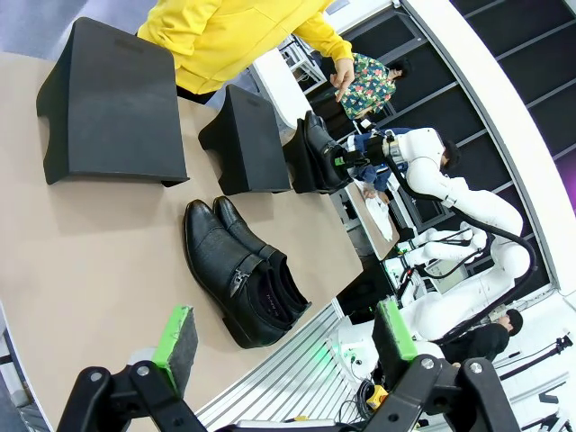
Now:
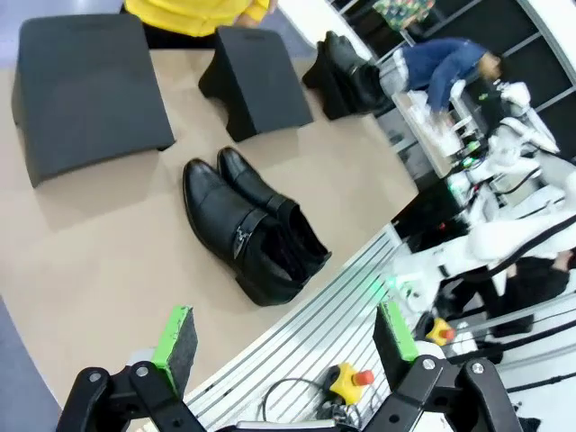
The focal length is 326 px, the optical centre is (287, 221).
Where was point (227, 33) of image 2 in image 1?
[235, 93]
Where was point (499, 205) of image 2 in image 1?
[428, 291]
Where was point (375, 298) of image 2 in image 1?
[322, 363]
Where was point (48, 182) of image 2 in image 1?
[63, 183]
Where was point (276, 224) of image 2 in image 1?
[269, 270]
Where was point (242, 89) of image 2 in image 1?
[242, 147]
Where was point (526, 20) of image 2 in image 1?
[474, 119]
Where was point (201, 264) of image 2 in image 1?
[193, 299]
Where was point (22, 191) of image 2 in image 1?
[37, 185]
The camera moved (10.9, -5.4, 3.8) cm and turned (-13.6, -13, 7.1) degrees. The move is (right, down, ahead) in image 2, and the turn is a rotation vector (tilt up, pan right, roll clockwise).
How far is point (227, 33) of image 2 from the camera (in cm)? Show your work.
Match in image 1: (235, 93)
Lens distortion: too large to triangulate
Depth ≈ 57.3 cm
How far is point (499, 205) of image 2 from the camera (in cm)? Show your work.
Match in image 1: (428, 291)
Lens distortion: too large to triangulate
Depth ≈ 282.2 cm
